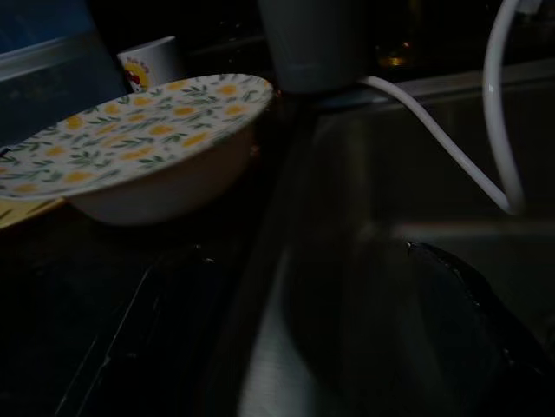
- range to point (x=297, y=261): 24.3 cm
- more remote of point (x=453, y=334) and point (x=347, y=268): point (x=347, y=268)
- point (x=297, y=155) camera range: 31.4 cm
- line length point (x=453, y=334) to point (x=59, y=59): 49.3 cm
- point (x=280, y=301) depth: 20.3 cm
